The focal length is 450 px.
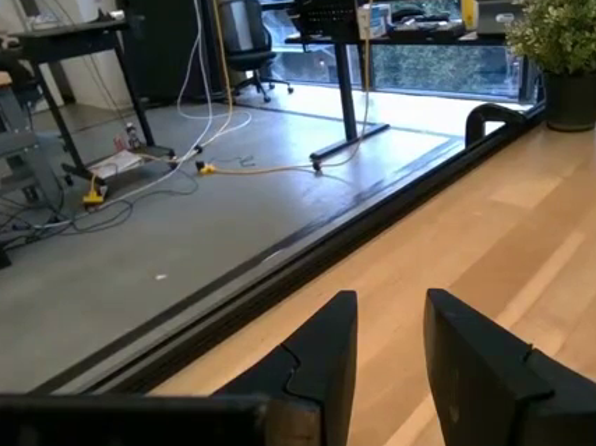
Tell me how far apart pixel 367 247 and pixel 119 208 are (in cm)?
226.2

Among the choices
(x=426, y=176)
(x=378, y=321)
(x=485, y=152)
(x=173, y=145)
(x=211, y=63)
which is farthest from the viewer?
(x=211, y=63)

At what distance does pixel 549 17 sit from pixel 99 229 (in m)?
2.17

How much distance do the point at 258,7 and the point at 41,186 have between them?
2307mm

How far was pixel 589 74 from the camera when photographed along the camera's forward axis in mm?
510

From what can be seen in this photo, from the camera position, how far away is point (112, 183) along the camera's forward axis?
277.0 cm

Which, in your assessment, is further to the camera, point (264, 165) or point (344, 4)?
point (264, 165)

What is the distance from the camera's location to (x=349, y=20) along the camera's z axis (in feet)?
6.75

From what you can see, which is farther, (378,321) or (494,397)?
(378,321)

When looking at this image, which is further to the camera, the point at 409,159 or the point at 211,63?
the point at 211,63

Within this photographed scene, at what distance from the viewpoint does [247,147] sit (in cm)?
300.0

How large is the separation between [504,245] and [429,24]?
6.279ft

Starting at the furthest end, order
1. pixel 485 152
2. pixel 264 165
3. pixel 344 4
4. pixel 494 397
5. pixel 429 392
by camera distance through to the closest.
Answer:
pixel 264 165 → pixel 344 4 → pixel 485 152 → pixel 429 392 → pixel 494 397

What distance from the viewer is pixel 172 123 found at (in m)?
3.74

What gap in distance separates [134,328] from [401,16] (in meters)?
1.88

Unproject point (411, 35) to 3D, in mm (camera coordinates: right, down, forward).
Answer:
(495, -818, 1936)

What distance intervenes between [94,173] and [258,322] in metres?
2.47

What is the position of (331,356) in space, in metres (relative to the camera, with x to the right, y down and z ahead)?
(0.005, 0.021, 0.069)

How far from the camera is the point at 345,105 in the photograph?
110.18 inches

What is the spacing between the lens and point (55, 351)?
1534 mm

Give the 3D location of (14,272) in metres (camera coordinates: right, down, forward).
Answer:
(-1.179, 0.210, 2.030)

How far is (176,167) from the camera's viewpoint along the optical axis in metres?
2.85

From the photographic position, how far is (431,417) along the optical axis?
239 millimetres
